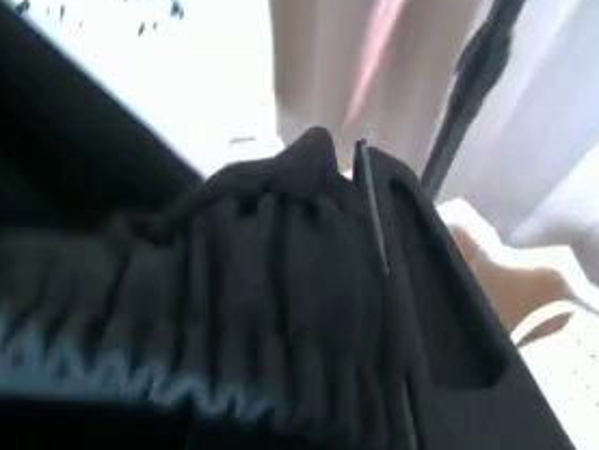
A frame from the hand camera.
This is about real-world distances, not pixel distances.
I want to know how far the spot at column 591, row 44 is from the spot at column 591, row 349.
16.7 inches

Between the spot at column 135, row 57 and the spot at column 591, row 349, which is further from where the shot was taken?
the spot at column 591, row 349

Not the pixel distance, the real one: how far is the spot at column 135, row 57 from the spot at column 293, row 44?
11.4 inches

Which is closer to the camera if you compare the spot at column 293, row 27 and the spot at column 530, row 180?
the spot at column 293, row 27

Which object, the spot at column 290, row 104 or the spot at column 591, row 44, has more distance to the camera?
the spot at column 290, row 104

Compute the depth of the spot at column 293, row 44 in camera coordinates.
39.8 inches

